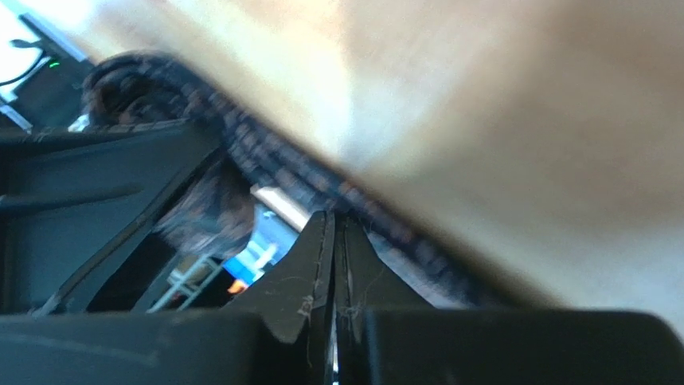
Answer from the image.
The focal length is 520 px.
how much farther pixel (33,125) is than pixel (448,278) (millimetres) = 362
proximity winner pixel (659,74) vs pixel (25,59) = pixel (659,74)
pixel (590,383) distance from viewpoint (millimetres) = 32
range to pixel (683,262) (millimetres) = 65
